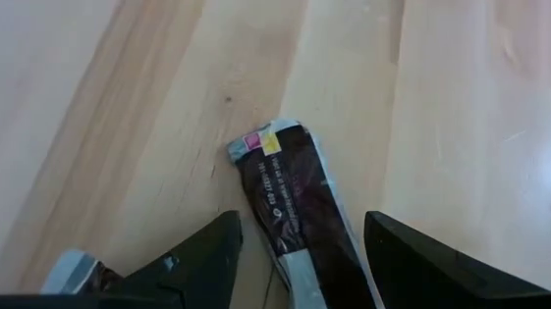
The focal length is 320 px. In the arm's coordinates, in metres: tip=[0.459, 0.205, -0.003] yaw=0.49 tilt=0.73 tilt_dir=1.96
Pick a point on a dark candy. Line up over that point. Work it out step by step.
Dark candy: at (296, 212)
Where the gripper would land: (309, 229)
Gap right in the image ≈ -0.007 m
Gap up in the image ≈ 0.002 m
Image right, in the arm's axes = (cos(yaw), sin(yaw)) = (cos(0.49), sin(0.49)) = (0.882, 0.471)
Image up, in the arm's axes = (-sin(yaw), cos(yaw)) = (-0.471, 0.882)
Move = gap right × image right + gap up × image up = -0.007 × (0.882, 0.471) + 0.002 × (-0.471, 0.882) = (-0.007, -0.002) m
Goal = tip + move = (0.459, 0.205) + (-0.007, -0.002) = (0.452, 0.203) m
Distance to move = √((-0.007)² + (-0.002)²) = 0.007 m
Lined up before moving (within 0.02 m)? 0.007 < 0.02, so yes
